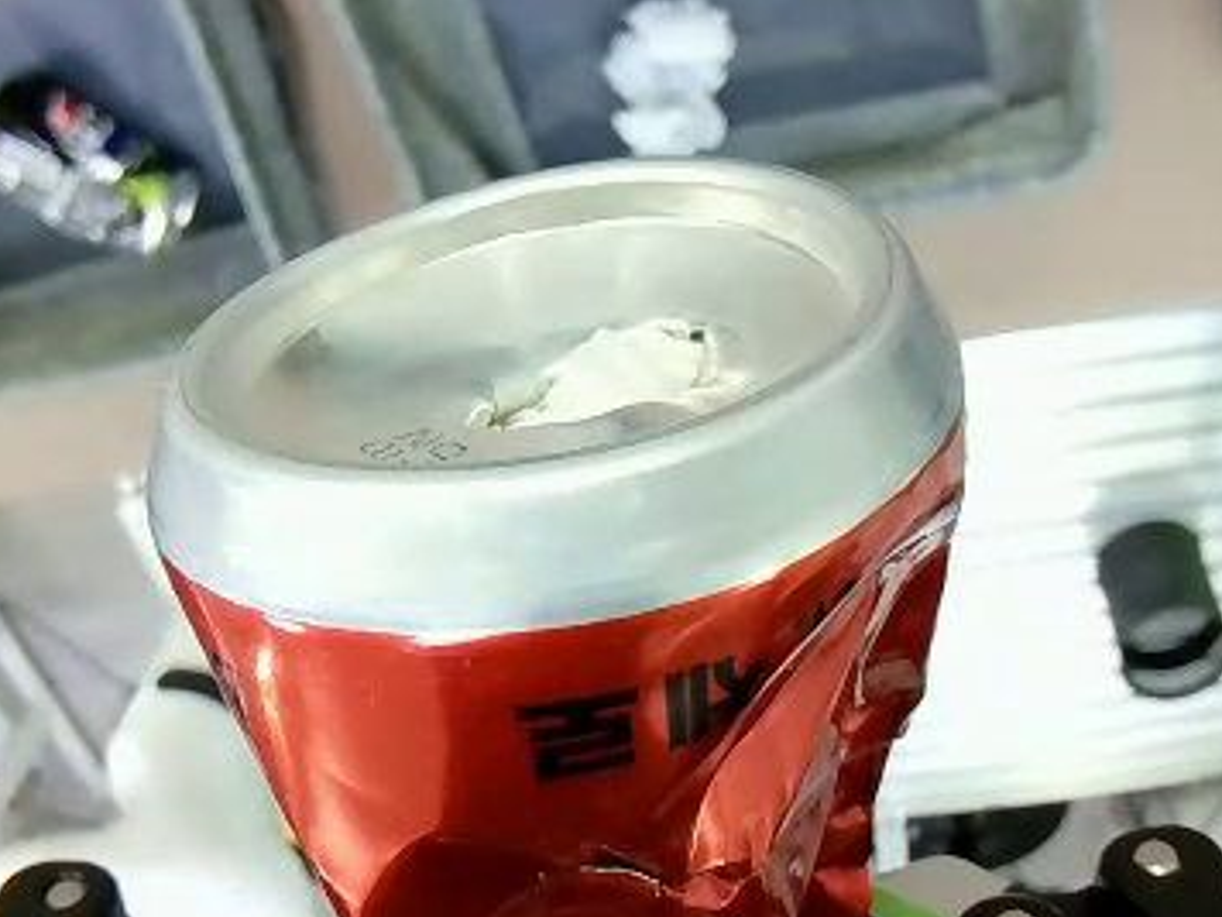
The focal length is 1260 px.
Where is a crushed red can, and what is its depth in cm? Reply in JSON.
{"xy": [561, 482], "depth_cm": 7.6}
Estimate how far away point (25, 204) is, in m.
0.576
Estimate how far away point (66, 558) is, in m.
2.017
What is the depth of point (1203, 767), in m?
0.933
